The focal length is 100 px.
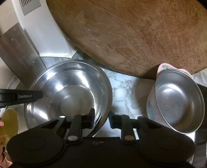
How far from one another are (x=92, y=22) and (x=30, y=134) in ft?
0.540

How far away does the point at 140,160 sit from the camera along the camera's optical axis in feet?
0.120

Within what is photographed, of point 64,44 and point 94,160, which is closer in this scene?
point 94,160

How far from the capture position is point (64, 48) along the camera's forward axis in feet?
0.704

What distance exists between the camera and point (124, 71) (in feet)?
0.734

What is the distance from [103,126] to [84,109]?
51 mm

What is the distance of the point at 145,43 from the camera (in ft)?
0.474

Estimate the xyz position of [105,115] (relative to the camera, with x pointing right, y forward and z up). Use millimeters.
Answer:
(6, 125, -38)

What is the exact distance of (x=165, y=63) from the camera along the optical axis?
0.543 feet

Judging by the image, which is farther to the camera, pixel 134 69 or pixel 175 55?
pixel 134 69

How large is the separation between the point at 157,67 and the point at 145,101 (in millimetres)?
82

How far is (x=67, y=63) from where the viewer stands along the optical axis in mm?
185

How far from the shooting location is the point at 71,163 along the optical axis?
0.035m

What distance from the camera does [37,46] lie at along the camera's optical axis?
221 mm

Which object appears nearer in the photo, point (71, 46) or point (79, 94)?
point (79, 94)

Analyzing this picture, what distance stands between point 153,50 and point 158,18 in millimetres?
65

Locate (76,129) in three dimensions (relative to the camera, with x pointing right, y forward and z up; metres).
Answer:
(-0.019, 0.067, -0.032)
